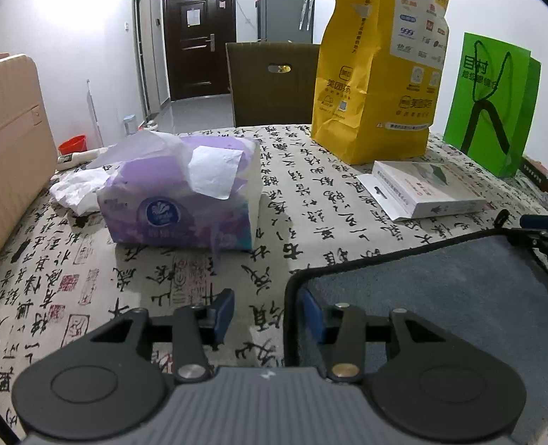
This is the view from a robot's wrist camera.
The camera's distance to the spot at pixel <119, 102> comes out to 2070 mm.
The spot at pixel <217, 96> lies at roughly 3860 mm from the camera.
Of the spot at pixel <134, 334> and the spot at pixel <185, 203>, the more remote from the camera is the spot at pixel <185, 203>.
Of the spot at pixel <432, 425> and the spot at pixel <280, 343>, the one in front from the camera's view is the spot at pixel <432, 425>.
